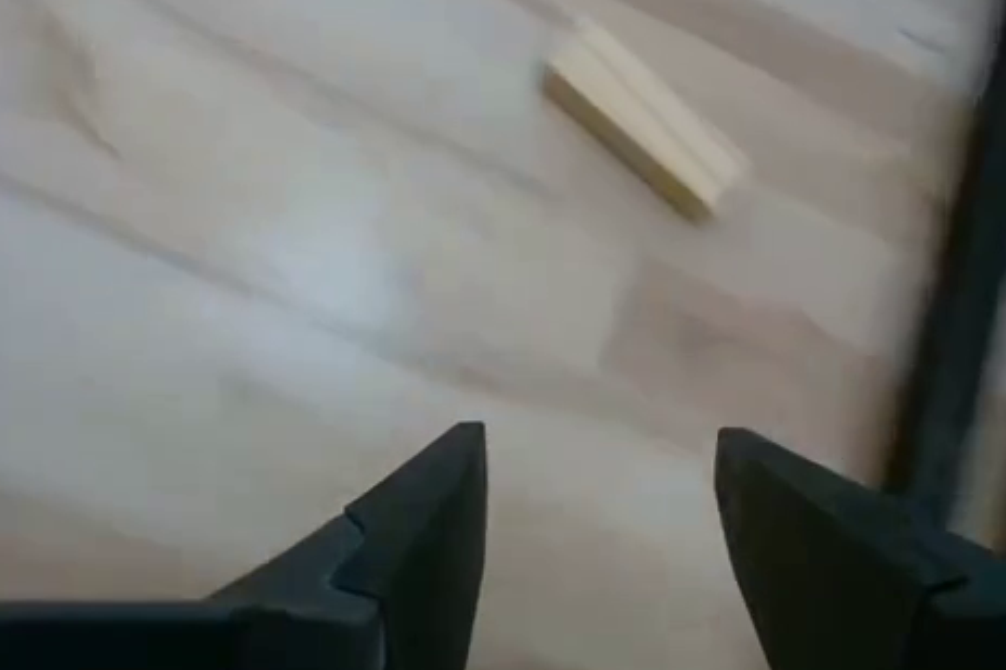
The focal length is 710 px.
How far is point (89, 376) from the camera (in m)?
0.200
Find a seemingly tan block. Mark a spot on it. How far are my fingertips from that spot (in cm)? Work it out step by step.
Where the fingertips would meet: pixel (611, 451), depth ≈ 10.9 cm
Seemingly tan block: pixel (603, 87), depth ≈ 23.2 cm
Forward = object depth − fingertip depth = 23.2 − 10.9 = 12.3 cm
Right of the fingertips ≈ 0.9 cm
Down from the fingertips ≈ -9.8 cm
Distance = √(forward² + right² + down²) = √(12.3² + 0.9² + (-9.8)²) = 15.8 cm
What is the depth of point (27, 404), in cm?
19.5
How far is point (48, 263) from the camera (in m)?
0.203
